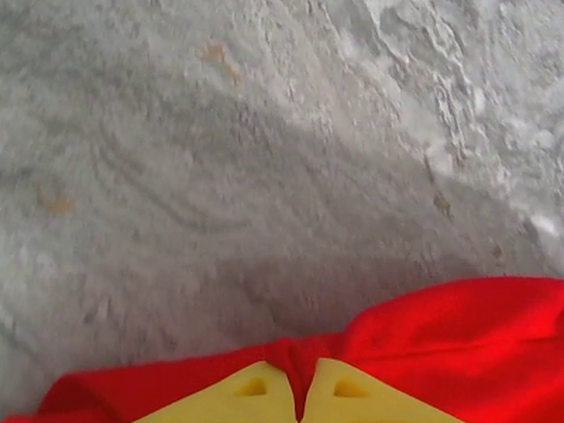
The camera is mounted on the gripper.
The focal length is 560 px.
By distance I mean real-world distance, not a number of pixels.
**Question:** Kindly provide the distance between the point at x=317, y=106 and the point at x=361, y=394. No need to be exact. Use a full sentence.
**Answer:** A straight line from the point at x=317, y=106 to the point at x=361, y=394 would be 0.12 metres long.

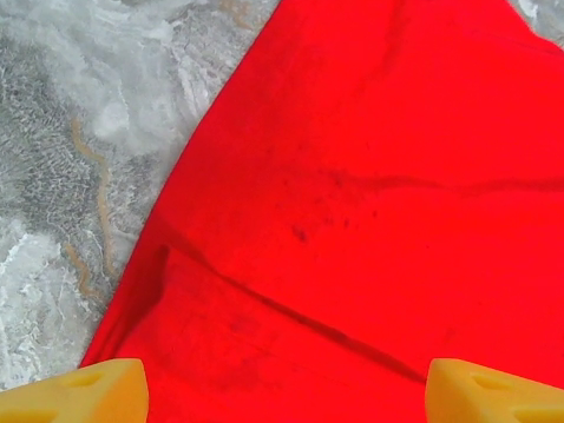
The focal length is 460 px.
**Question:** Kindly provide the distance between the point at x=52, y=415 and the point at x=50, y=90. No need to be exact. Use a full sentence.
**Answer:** A straight line from the point at x=52, y=415 to the point at x=50, y=90 would be 0.13 metres long.

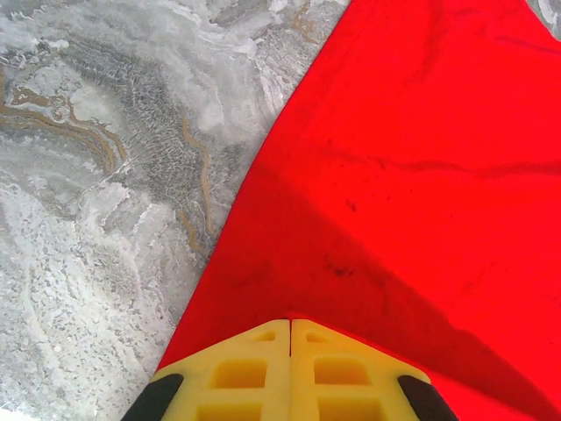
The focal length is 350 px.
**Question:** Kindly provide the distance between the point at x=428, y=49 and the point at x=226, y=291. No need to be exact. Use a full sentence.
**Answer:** A straight line from the point at x=428, y=49 to the point at x=226, y=291 would be 0.19 metres long.

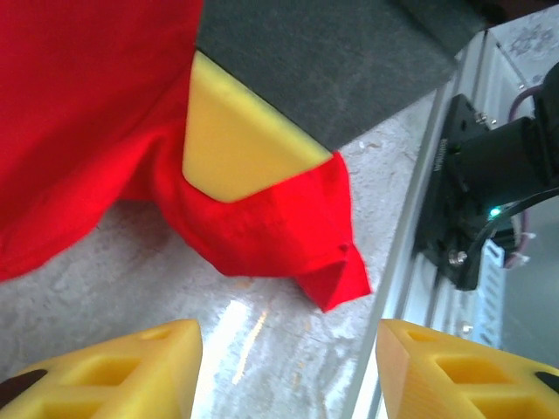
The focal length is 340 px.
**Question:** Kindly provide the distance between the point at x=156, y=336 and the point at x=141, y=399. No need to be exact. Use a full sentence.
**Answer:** A straight line from the point at x=156, y=336 to the point at x=141, y=399 would be 0.02 metres long.

